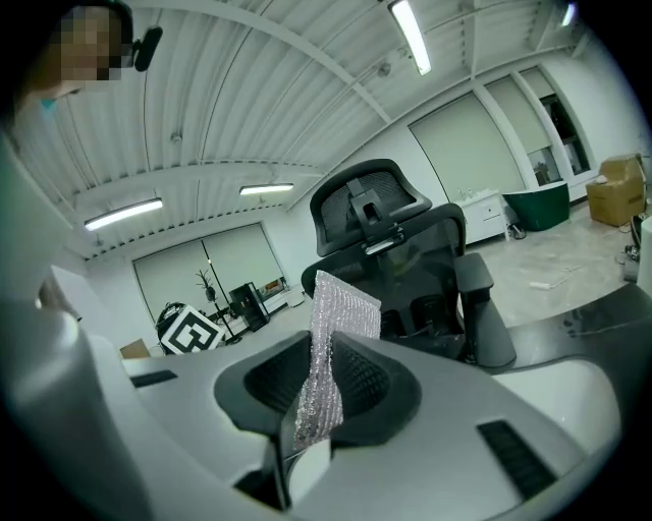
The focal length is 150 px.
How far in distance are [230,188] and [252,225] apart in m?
1.607

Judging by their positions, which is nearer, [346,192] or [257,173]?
[346,192]

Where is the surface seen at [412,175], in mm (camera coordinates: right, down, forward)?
(1707, -1577, 2549)

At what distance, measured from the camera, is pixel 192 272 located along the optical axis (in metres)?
2.906

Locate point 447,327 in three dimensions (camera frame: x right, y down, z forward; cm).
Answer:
(46.6, 26.7, 45.8)

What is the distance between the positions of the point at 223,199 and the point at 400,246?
3696 mm

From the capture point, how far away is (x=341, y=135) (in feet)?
8.415

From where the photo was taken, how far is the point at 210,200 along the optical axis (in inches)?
105.02

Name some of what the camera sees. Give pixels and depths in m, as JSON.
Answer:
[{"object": "cloth", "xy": [323, 352], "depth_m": 0.107}]

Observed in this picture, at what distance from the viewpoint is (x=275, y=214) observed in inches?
182.69

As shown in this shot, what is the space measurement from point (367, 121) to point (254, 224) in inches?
150.90

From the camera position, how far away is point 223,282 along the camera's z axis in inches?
131.83

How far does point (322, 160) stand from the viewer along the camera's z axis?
326.6cm

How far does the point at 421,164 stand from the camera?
7.791ft

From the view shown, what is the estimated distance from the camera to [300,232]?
16.207ft

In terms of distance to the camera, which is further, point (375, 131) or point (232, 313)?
point (232, 313)

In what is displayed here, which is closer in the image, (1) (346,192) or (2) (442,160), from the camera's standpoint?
(1) (346,192)

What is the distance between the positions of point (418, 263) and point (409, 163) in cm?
311.9
